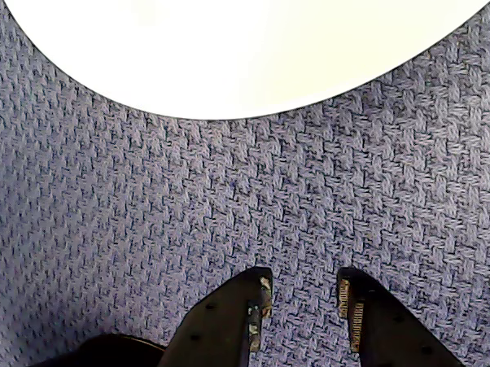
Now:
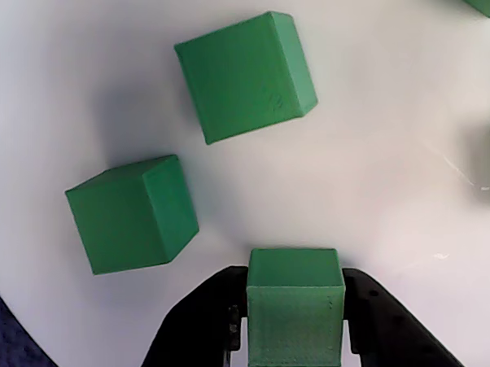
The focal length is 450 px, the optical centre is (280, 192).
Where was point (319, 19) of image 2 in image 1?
out of view
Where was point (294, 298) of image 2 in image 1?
out of view
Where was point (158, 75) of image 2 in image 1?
out of view
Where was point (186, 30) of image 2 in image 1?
out of view
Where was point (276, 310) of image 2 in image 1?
out of view
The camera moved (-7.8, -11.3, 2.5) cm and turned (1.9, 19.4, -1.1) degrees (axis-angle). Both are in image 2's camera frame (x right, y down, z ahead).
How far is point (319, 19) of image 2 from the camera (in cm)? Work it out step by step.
In image 1: out of view, so can't triangulate
Depth by eye ~ 10.1 cm
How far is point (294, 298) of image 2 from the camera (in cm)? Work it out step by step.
In image 1: out of view, so can't triangulate
Depth by eye ~ 9.8 cm
